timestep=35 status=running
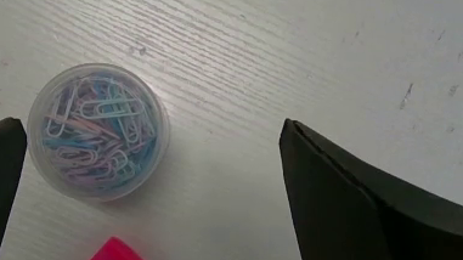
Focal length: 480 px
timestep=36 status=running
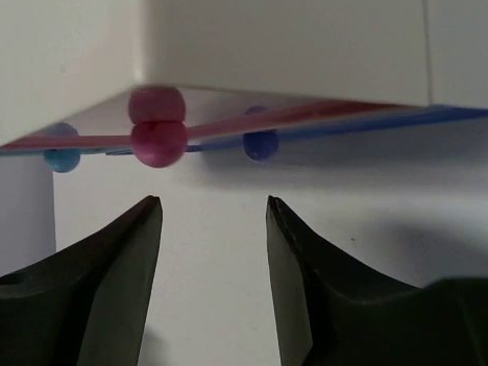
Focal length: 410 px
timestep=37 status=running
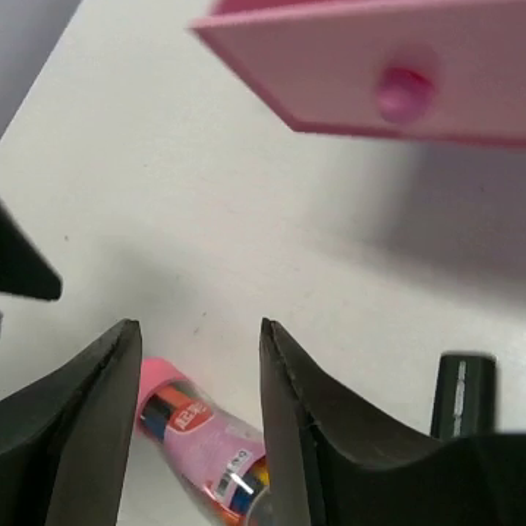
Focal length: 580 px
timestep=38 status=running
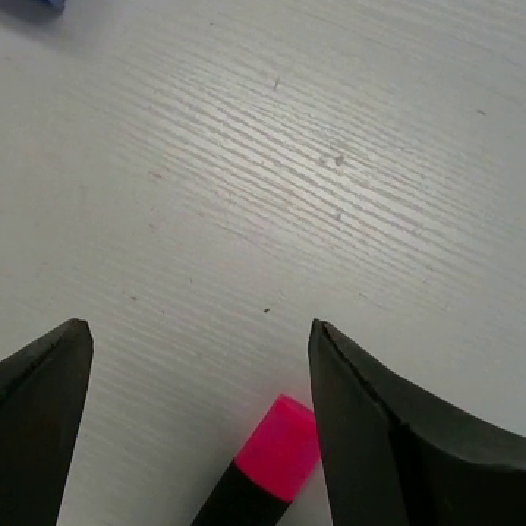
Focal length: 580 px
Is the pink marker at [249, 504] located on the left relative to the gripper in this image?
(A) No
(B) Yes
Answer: (A)
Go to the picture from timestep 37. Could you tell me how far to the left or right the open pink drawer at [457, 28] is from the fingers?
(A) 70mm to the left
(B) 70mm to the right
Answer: (B)
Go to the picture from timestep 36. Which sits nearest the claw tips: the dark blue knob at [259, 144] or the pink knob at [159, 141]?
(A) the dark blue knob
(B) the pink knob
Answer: (B)
